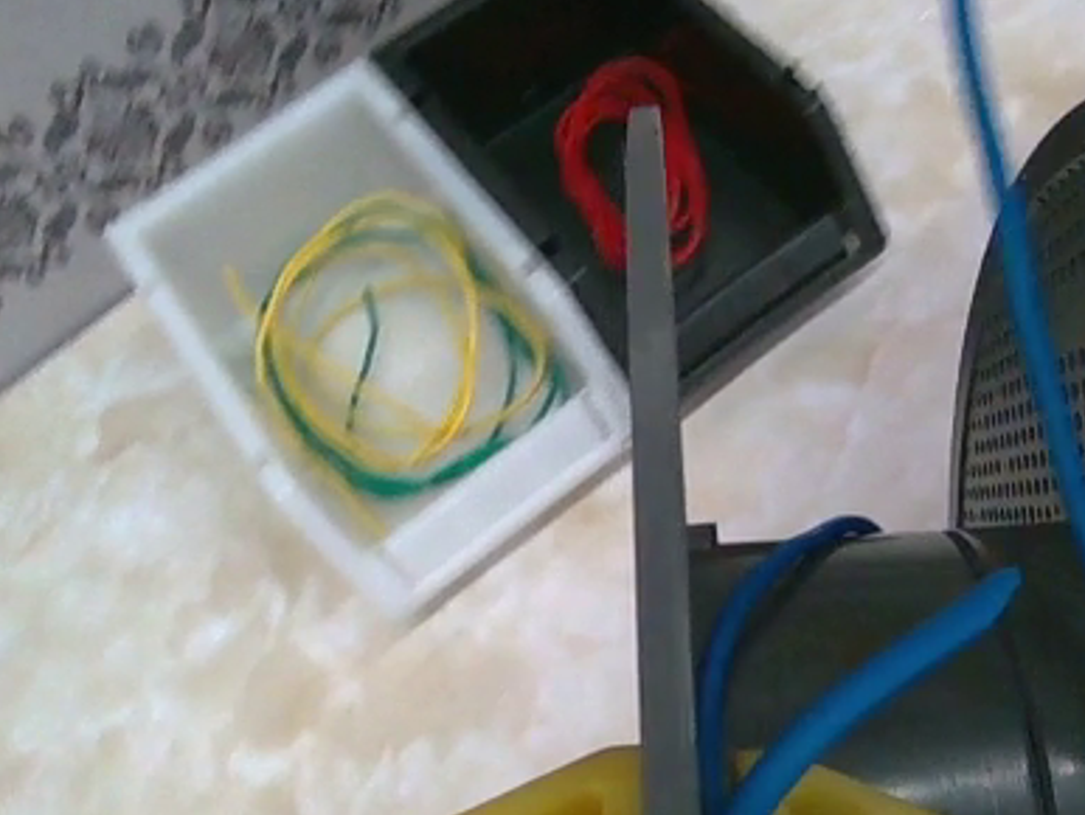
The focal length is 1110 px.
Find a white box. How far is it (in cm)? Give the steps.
Pixel: (347, 144)
Opposite edges: (233, 146), (524, 532)
Apparent size = √((524 - 233)² + (532 - 146)²) = 483 px
Physical size ≈ 18.8 cm
Depth = focal length · physical size / apparent size = 1110 · 18.8 / 483 = 43.2 cm
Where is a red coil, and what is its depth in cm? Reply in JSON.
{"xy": [633, 82], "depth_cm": 50.1}
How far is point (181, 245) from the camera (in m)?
0.430
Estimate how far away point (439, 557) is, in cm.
40.1
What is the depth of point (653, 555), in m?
0.079
